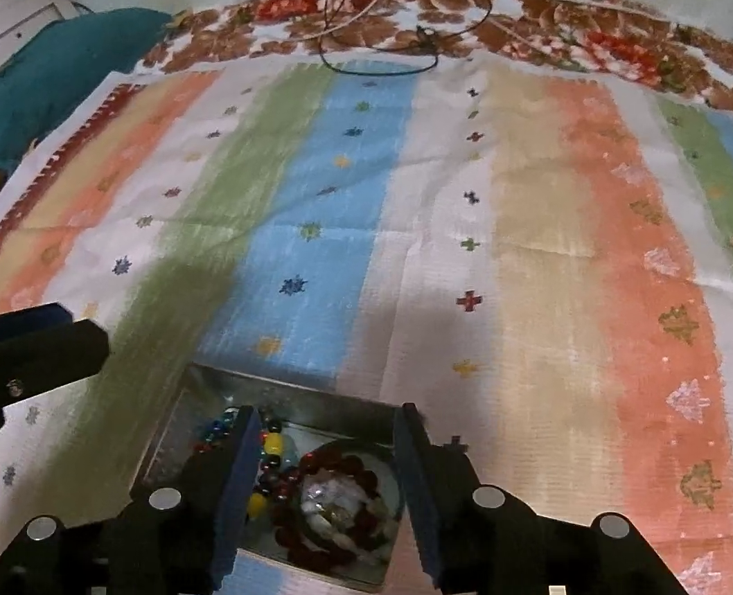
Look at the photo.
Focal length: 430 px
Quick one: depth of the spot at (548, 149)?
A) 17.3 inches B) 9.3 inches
A)
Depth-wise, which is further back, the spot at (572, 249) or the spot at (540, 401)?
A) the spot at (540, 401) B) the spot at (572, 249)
B)
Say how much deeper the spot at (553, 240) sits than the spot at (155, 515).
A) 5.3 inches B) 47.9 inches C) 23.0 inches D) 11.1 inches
D)
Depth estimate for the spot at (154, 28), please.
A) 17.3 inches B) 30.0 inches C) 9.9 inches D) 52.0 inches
B)
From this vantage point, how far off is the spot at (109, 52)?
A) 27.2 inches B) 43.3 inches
A)
